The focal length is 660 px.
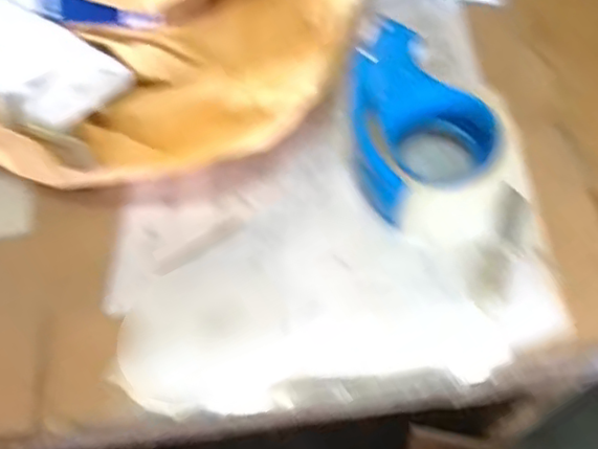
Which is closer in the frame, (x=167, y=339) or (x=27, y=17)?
(x=167, y=339)

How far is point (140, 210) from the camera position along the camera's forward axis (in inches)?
19.63

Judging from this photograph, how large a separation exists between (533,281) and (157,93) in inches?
12.48

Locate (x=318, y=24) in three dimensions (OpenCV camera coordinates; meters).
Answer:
(0.016, -0.156, 0.505)

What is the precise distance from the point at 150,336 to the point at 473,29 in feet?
1.186

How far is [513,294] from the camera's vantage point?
445mm

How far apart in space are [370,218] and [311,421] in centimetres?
14.8

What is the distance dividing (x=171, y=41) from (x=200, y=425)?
0.988 feet

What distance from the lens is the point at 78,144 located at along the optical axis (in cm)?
49.1

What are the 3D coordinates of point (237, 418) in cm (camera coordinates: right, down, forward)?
(-4.1, 13.0, 44.9)

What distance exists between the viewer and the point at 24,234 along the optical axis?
1.663ft

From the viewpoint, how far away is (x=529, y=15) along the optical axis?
0.561 m

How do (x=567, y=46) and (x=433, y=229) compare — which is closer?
(x=433, y=229)

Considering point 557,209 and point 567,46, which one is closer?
point 557,209

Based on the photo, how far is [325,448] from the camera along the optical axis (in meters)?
1.081

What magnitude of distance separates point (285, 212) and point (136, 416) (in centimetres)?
17.1

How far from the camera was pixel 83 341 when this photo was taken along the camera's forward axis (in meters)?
0.463

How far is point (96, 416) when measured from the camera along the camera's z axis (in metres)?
0.440

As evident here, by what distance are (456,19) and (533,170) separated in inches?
6.20

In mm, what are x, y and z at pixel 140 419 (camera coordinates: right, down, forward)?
(-103, 128, 442)

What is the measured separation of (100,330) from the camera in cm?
46.6
